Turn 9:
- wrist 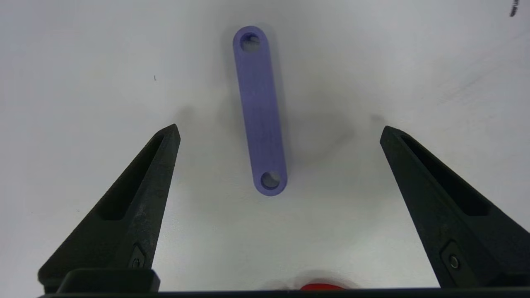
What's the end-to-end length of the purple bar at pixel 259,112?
Around 88mm.
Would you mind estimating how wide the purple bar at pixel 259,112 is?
Around 19mm.
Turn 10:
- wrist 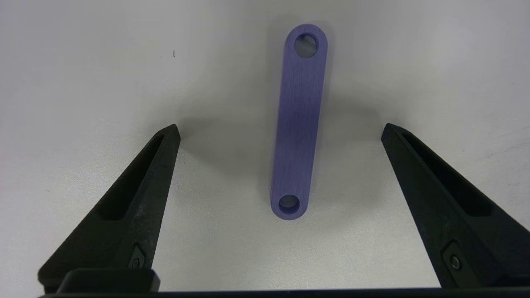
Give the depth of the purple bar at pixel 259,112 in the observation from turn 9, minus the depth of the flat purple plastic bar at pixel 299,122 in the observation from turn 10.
20mm.
